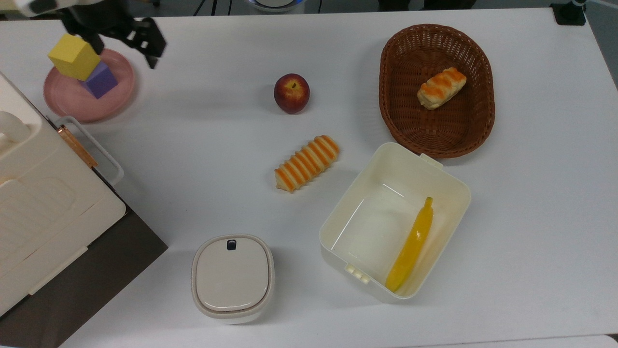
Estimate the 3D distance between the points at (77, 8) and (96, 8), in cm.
2.3
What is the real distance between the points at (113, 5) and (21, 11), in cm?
10.5
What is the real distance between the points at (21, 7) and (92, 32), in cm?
13.3
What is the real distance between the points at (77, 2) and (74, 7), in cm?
2.5
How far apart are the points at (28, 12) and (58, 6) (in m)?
0.033
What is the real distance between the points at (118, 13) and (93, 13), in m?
0.032
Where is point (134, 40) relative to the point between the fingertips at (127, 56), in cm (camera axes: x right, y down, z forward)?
3.7, -0.7, -6.2
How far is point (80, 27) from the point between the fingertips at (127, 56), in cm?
7.7
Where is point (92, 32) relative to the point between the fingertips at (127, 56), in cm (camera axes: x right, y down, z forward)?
-1.9, -1.5, -7.5
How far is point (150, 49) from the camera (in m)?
0.645
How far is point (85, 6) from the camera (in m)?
0.548
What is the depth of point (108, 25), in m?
0.585
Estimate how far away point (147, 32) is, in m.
0.611
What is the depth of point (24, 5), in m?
0.501
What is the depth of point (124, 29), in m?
0.615
